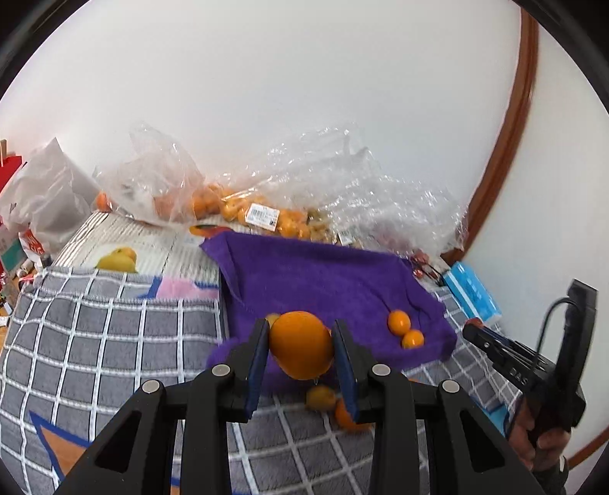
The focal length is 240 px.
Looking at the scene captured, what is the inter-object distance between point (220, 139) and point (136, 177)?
0.221m

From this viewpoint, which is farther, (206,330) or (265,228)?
(265,228)

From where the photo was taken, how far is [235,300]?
245 mm

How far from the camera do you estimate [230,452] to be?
124 mm

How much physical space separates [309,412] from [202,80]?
52.3 cm

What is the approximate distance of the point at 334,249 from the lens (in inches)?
15.16

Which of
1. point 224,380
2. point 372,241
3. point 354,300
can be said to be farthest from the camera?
point 372,241

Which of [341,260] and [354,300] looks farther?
[341,260]

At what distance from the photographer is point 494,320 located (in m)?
0.369

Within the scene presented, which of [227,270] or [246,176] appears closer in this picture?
[227,270]

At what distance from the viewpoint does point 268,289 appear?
294 millimetres

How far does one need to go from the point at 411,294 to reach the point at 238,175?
0.370 metres

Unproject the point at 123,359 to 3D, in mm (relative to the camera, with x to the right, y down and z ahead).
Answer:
(-165, 98, 150)

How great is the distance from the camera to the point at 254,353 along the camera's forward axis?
0.083 meters

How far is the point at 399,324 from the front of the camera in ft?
0.944

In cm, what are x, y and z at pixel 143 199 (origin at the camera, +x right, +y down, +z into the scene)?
(-23.2, -7.4, 28.1)

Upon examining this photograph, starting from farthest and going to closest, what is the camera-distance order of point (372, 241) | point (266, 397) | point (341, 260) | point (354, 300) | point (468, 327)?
point (372, 241) → point (341, 260) → point (354, 300) → point (468, 327) → point (266, 397)

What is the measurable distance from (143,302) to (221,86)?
0.384 meters

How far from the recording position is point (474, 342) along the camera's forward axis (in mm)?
184

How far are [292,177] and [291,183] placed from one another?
1.0 centimetres

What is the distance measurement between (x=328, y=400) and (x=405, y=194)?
13.90 inches

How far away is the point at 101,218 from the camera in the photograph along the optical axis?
28.7 centimetres

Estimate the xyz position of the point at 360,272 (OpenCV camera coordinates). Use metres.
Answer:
(0.096, 0.042, 0.398)
